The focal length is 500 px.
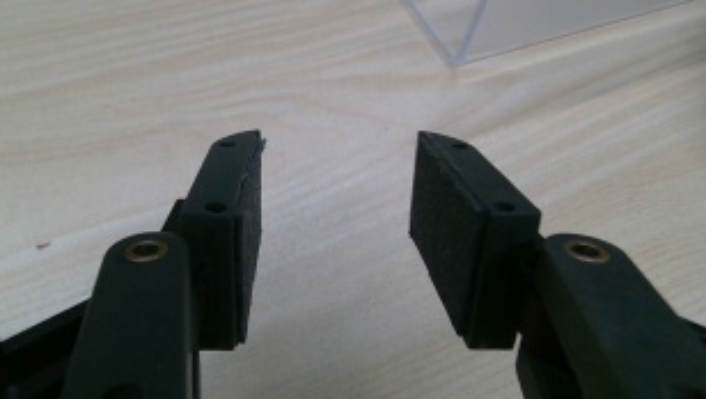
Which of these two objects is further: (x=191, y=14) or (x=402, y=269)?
(x=191, y=14)

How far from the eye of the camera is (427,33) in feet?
0.663

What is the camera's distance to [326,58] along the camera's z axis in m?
0.189

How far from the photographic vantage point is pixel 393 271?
0.492 ft

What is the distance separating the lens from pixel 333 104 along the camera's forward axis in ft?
0.585

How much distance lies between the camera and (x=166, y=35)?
7.26 inches

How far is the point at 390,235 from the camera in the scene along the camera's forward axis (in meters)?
0.156

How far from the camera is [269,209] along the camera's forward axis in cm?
15.4

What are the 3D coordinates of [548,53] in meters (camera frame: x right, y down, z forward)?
(0.078, -0.059, 0.205)

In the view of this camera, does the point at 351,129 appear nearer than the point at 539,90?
Yes

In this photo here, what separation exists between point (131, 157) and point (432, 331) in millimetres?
108

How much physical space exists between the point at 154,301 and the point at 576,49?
0.201m

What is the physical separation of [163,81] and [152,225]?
58 mm

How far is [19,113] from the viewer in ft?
0.522

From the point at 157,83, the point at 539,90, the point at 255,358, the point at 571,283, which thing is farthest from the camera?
the point at 539,90

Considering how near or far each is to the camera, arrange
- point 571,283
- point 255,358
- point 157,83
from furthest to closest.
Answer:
point 157,83, point 255,358, point 571,283

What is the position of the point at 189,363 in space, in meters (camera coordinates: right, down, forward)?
(-0.018, 0.018, 0.054)

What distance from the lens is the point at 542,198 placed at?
17.0 cm

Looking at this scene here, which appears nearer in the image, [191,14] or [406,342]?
[406,342]

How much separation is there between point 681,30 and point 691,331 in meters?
0.209

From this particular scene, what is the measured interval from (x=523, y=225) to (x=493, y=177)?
0.044 feet

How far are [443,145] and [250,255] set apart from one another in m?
0.045

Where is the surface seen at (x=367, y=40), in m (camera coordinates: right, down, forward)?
(0.006, -0.064, 0.197)
